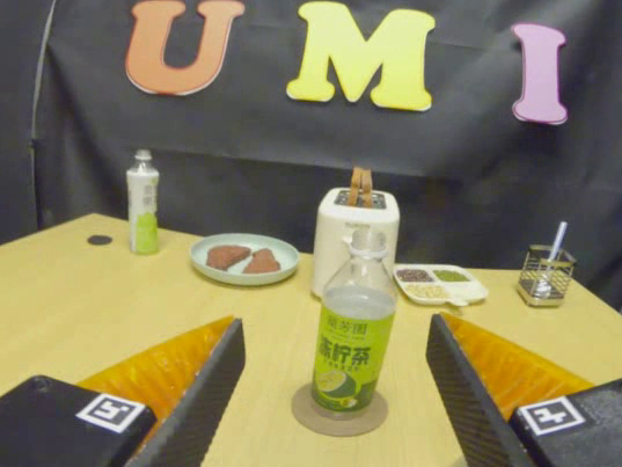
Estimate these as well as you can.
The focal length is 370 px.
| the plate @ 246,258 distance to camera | 71.3 centimetres |
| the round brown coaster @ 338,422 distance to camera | 30.8 centimetres |
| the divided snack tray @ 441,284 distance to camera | 61.3 centimetres |
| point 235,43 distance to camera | 75.9 centimetres |
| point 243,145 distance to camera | 81.8 centimetres |
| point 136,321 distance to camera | 44.0 centimetres |
